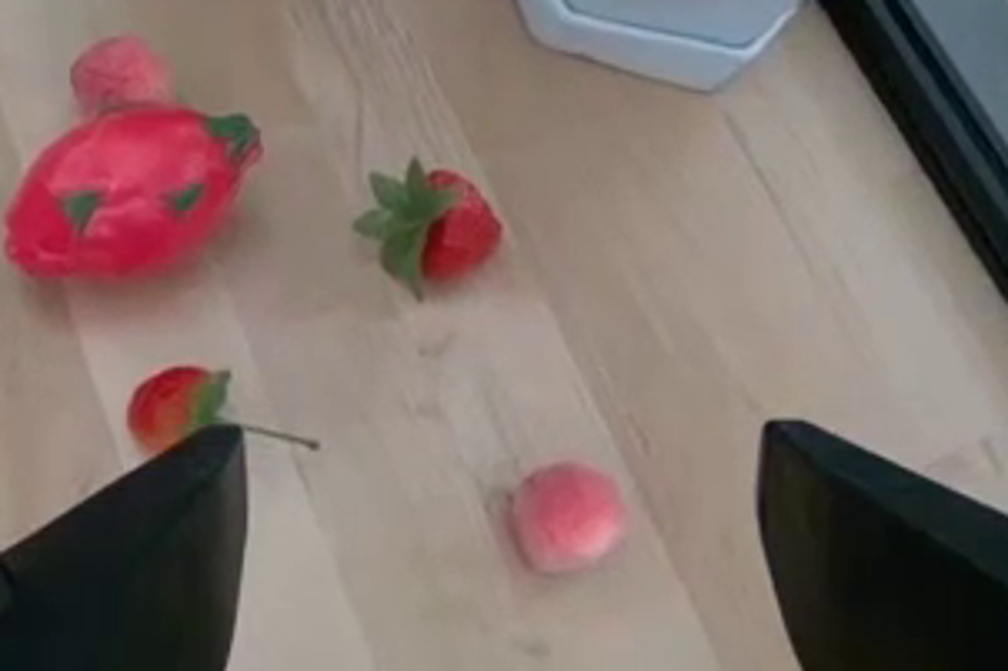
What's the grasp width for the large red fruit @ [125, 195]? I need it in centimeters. Best guess: 6.1 cm.
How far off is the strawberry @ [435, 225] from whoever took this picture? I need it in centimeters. Around 32.4 cm.
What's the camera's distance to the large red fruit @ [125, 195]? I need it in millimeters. About 294 mm.
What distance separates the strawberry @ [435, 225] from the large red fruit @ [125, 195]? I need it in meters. They're about 0.091 m apart.
